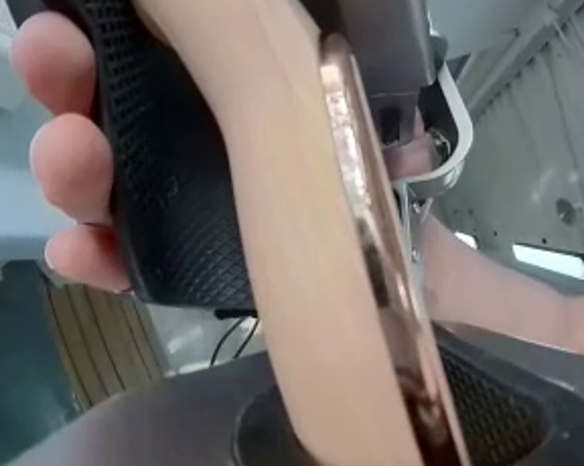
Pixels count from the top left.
**For pixel (485, 152) and pixel (570, 138), which is farther from the camera?**
Pixel (485, 152).

**Can you estimate how far pixel (570, 138) is from pixel (528, 3) in metres?**
1.04 m.

**Do you think pixel (528, 3) or pixel (566, 78) is closer to the camera?**
Pixel (528, 3).

**Measure pixel (514, 209) to pixel (538, 234), straight line. [metres]**
0.46 m.

